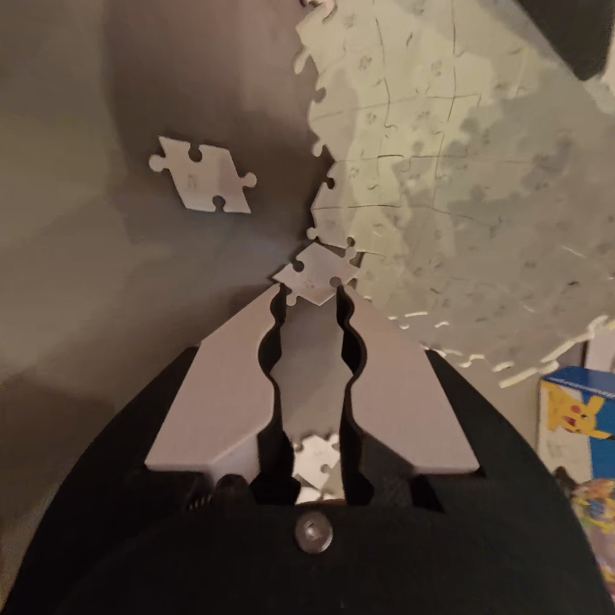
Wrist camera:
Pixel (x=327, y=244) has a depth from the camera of 6.4 inches.
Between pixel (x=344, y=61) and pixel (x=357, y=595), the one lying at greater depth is pixel (x=344, y=61).
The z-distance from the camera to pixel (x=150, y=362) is 5.3 inches.
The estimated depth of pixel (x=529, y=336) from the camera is 4.6 inches.
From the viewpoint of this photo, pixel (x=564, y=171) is 4.9 inches away.
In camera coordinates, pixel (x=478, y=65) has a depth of 4.9 inches.
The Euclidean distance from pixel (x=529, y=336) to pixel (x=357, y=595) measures 4.3 inches.
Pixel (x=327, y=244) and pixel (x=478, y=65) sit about 3.7 inches from each other.
